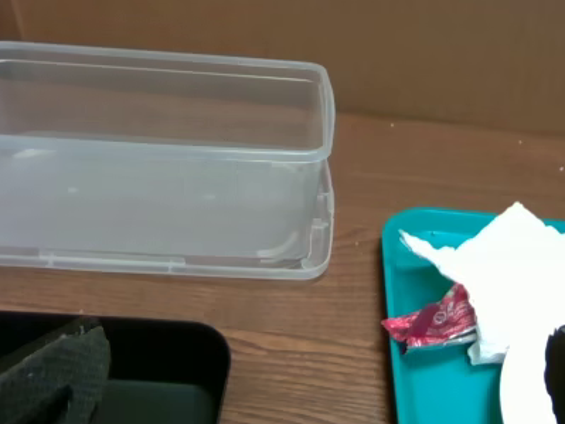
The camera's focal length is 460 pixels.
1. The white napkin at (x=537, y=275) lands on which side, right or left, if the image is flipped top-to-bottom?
Right.
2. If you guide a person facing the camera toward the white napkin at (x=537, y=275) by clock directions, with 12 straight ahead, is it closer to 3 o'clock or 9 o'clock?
9 o'clock.
